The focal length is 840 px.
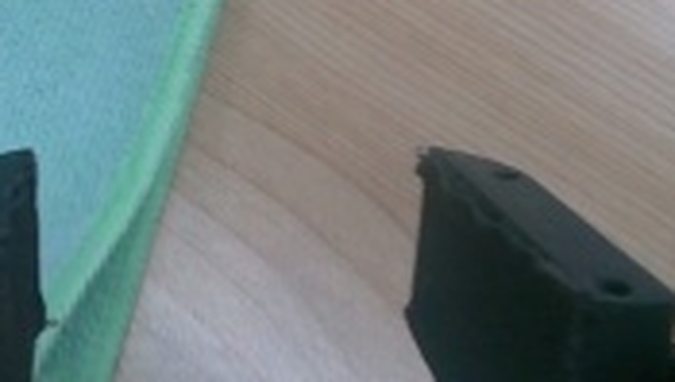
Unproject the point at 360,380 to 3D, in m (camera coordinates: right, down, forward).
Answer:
(0.004, 0.035, 0.160)

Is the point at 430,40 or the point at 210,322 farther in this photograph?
the point at 430,40

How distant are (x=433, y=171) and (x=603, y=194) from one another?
0.098m

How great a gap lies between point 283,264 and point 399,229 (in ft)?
0.082

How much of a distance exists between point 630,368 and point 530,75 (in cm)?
13.1

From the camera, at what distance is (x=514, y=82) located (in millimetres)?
198

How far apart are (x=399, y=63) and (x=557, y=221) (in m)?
0.111

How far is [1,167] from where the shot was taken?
0.091m

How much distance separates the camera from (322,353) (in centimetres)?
16.0

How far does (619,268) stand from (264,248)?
0.312 feet

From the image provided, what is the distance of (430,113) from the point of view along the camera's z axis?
0.623 feet

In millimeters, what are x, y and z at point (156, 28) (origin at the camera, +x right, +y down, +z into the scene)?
(-41, -37, 186)

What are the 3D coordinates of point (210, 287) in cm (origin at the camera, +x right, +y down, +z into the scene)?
(-2.5, 1.9, 16.1)

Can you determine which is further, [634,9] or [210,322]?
[634,9]

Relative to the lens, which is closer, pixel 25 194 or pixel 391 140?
pixel 25 194

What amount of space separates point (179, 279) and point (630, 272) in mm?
98

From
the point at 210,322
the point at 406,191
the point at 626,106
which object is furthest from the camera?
the point at 626,106

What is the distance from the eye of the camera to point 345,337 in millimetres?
163

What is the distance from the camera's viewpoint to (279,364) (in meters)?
0.157

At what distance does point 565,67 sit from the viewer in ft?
0.667

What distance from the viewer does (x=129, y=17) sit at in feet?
0.609

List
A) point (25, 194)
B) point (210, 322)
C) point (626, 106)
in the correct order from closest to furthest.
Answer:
point (25, 194)
point (210, 322)
point (626, 106)

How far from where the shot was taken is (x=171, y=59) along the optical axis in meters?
0.182
